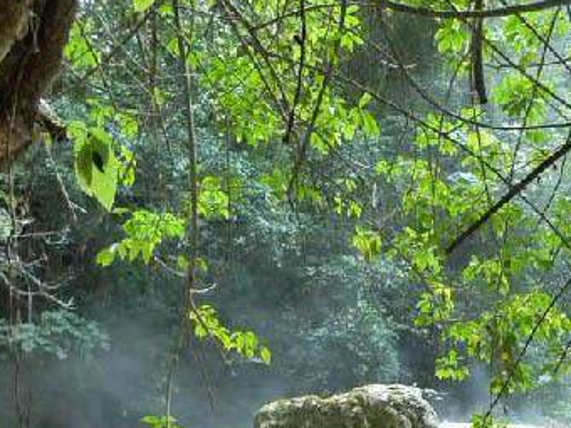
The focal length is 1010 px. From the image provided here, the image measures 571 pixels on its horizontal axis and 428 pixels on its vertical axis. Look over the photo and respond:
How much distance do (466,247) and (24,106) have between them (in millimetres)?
12144

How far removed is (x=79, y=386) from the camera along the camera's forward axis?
15119 mm

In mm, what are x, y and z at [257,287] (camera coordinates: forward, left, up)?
(16090, 427, -1169)

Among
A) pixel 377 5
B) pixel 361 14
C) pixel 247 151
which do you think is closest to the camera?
pixel 377 5

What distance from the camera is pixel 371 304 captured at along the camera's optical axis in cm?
1548

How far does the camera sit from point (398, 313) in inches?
630

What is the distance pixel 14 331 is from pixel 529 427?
14022 millimetres

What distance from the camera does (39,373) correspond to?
48.9 ft

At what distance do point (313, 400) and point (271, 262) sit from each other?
10.2 m

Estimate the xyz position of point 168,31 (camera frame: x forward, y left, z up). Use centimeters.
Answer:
(441, 48, 77)

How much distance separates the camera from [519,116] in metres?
3.40

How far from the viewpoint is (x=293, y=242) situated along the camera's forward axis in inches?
588

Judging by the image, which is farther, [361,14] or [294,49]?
[361,14]

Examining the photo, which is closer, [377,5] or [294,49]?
[377,5]

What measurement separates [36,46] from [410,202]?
2.12 meters

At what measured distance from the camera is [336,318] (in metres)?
15.7

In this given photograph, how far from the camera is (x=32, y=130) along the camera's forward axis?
1.96 meters

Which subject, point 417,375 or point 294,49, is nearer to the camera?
point 294,49

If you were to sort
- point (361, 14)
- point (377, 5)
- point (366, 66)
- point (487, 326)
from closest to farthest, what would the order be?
point (377, 5) → point (487, 326) → point (361, 14) → point (366, 66)

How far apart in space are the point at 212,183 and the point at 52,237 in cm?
1091

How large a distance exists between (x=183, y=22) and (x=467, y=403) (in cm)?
1309

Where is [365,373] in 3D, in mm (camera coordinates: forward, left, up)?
(15653, -1238, -2489)

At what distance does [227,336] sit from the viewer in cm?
330
